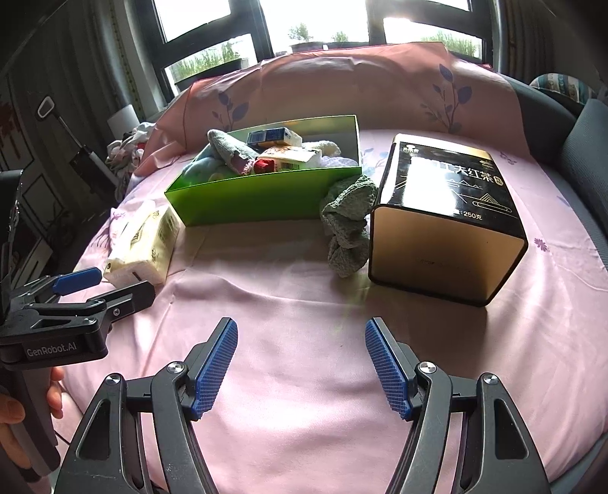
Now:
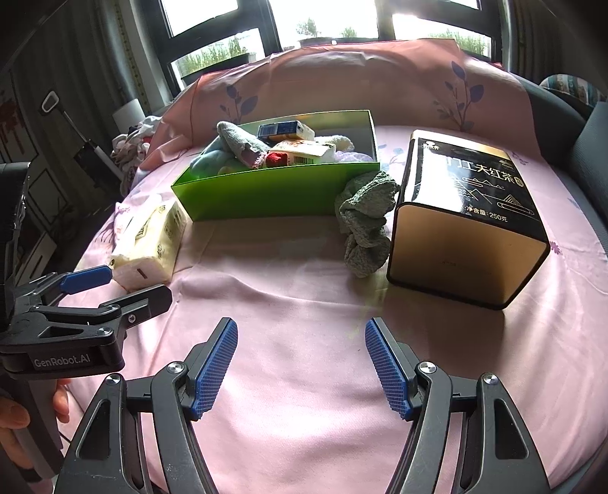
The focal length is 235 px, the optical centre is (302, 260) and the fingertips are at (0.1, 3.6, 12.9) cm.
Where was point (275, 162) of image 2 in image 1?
[263, 168]
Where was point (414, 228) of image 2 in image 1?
[392, 229]
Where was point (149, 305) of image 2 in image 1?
[132, 299]
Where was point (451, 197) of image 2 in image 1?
[427, 198]
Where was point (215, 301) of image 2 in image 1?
[206, 301]
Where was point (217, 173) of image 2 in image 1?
[208, 179]
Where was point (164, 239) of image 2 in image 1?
[158, 243]
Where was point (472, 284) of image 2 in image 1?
[452, 282]
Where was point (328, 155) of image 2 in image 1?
[314, 160]
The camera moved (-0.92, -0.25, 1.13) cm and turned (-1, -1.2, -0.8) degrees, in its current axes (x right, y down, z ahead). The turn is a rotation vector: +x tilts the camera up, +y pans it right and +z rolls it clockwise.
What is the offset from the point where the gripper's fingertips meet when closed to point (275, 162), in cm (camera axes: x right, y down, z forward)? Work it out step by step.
In image 1: (263, 168)
Lens distortion: small
With the camera's turn undone = (263, 168) rotated by (1, 1.2, 0.8) degrees = (269, 163)
Disparity in x = 269 − 275 = -6 px, too small to triangulate
Estimated depth ≈ 24.8 cm
Right of the camera ≈ -3.0 cm
Down from the camera ≈ -11.0 cm
Offset = (right, down, depth) − fingertips = (-3.0, -11.0, 24.8) − (0.1, 3.6, 12.9) = (-3.1, -14.6, 11.9) cm
If I closed now, would that point be between the fingertips? no
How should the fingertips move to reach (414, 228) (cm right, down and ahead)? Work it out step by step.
In image 1: (392, 229)
Lens distortion: too large to triangulate
Estimated depth ≈ 14.6 cm
Right of the camera ≈ 7.7 cm
Down from the camera ≈ -2.1 cm
Offset = (right, down, depth) − fingertips = (7.7, -2.1, 14.6) − (0.1, 3.6, 12.9) = (7.6, -5.7, 1.7) cm
If I closed now, would that point be between the fingertips? no
